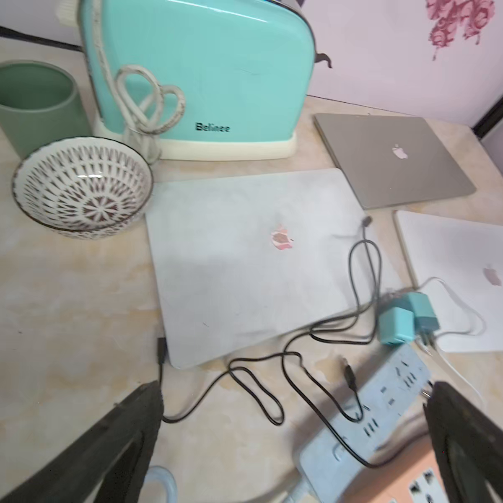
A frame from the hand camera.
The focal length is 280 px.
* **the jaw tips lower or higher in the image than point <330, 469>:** higher
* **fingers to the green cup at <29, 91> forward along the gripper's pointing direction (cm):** 29
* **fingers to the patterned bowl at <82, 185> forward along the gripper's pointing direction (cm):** 24
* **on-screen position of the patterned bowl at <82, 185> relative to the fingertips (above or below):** above
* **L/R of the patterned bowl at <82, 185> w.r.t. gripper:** left
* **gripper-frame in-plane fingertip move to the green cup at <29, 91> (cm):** 29 to the left, 9 up
